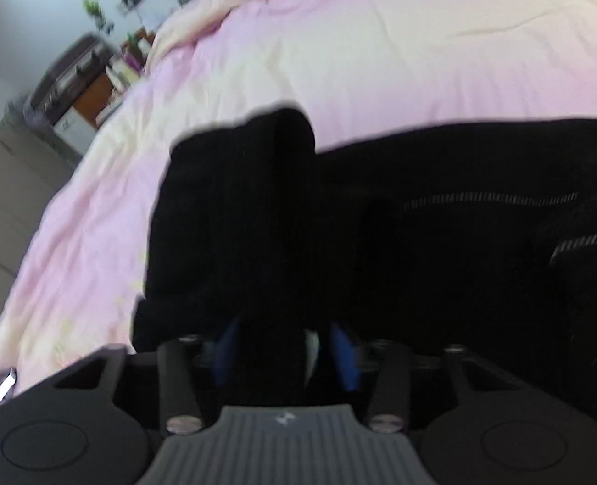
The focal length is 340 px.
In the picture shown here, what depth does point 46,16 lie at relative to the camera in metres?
1.17

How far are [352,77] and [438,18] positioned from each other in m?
0.14

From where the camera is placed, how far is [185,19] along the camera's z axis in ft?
2.29

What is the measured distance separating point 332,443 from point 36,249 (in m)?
0.66

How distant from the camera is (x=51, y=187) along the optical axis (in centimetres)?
215.3

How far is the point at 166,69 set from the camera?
66.7 cm

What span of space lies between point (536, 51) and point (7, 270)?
2.98 metres

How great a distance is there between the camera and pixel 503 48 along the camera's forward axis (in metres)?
0.24

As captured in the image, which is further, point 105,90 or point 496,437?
point 105,90

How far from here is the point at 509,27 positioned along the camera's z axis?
250 mm

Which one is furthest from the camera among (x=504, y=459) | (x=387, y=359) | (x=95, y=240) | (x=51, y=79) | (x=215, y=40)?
(x=51, y=79)

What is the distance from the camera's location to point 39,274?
45.7 centimetres

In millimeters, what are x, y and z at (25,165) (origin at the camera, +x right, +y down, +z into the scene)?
(-2107, -602, 1958)

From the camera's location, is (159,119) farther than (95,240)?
Yes

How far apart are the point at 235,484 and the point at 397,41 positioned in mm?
389

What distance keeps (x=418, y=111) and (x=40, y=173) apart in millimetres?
2821

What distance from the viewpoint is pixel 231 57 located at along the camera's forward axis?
1.630 feet

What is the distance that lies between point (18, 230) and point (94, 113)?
4.629 ft

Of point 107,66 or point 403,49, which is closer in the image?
point 403,49

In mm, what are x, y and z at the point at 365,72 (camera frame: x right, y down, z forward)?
(67, -169, 305)

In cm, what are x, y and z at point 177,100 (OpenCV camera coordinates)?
(-20.5, -24.2, 52.1)

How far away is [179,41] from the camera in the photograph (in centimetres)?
71.8

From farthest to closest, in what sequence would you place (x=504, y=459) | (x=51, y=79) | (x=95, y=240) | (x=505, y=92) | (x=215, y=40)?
(x=51, y=79) > (x=215, y=40) > (x=95, y=240) > (x=505, y=92) > (x=504, y=459)
